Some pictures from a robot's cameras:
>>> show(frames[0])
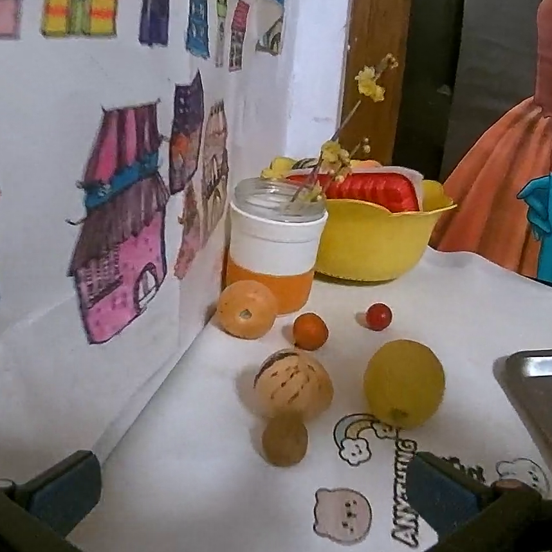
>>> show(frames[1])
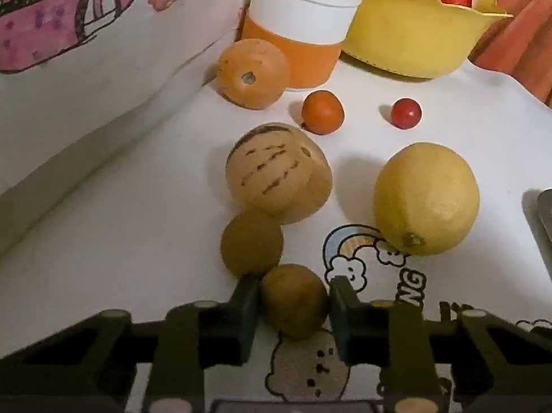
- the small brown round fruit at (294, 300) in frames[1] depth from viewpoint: 14.4cm
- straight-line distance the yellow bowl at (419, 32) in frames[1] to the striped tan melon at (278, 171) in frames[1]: 22.7cm
